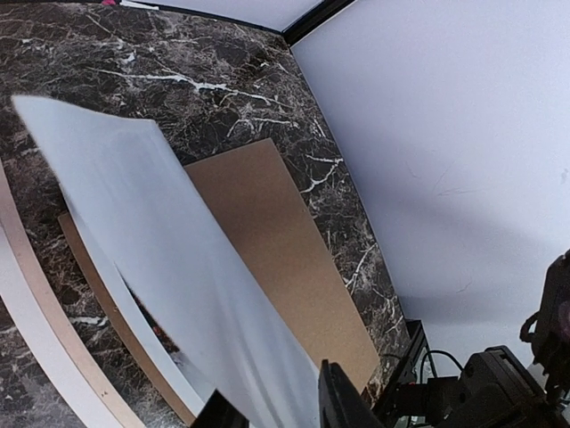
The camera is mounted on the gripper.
depth of point (213,402)
A. 4 centimeters
B. 7 centimeters
B. 7 centimeters

Which object lies further away from the lens, point (304,216) or point (248,249)?
A. point (304,216)
B. point (248,249)
A. point (304,216)

Estimate the camera's range to point (154,111).
A. 31 centimeters
B. 16 centimeters
A. 31 centimeters

What depth would a depth sensor at the camera report for point (262,225)?
A. 19 centimeters
B. 37 centimeters
C. 10 centimeters
B. 37 centimeters

Taking depth into account, what's the distance between point (304,216) and point (213,402)?
A. 94 centimeters
B. 37 centimeters
C. 59 centimeters
B. 37 centimeters

Estimate how far from the lens point (434,62) is.
A. 48 centimeters
B. 99 centimeters
A. 48 centimeters

How far from the camera would you say point (443,354) is?
A. 117 centimeters
B. 61 centimeters
B. 61 centimeters

